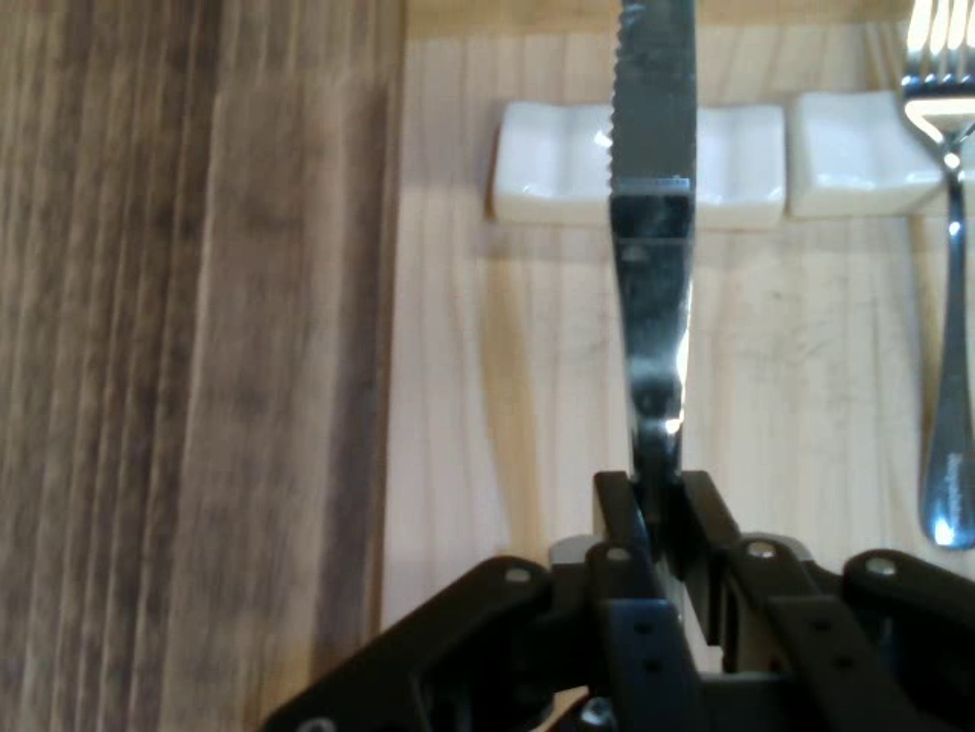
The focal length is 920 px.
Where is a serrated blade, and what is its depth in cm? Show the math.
Position in the image: (655, 99)
Opposite edges: (616, 257), (690, 259)
Size in the image = √((690 − 616)² + (259 − 257)²) = 74 px
True size ≈ 1.2 cm
Distance = focal length × true size / size in the image = 920 × 1.2 / 74 = 14.9 cm
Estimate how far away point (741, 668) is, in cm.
13.2
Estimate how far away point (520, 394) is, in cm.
33.8
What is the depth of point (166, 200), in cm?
24.4
